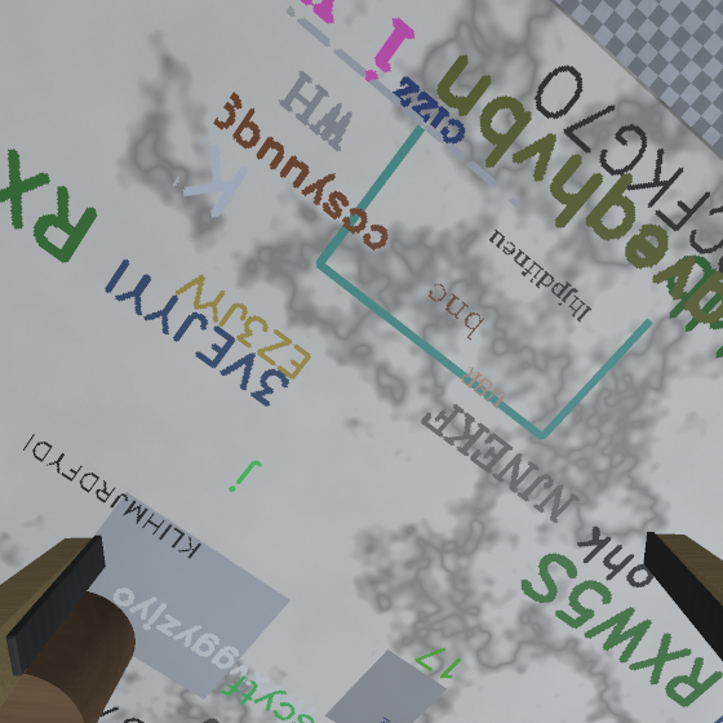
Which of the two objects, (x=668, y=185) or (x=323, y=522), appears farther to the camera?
(x=323, y=522)

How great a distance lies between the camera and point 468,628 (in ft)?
0.88

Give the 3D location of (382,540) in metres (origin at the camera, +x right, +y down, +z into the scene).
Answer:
(0.010, 0.081, 0.256)

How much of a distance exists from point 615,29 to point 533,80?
0.91 meters

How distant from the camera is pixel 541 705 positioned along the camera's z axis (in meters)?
0.28

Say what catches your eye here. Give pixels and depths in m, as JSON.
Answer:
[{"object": "cylinder", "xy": [75, 668], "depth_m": 0.230}]

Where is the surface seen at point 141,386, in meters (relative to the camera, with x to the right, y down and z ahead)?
(-0.093, 0.011, 0.239)

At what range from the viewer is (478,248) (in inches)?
8.73

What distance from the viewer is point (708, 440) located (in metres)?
0.24

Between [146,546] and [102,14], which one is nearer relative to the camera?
[102,14]

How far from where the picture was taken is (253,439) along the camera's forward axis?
9.61 inches

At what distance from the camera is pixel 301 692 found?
10.95 inches

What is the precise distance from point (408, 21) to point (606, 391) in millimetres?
163

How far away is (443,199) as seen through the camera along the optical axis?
0.22 m

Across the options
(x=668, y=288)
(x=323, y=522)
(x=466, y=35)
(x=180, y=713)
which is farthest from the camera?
(x=180, y=713)

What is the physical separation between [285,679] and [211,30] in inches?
11.22

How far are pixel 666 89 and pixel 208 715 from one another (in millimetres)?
1087

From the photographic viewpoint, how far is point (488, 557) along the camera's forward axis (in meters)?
0.26
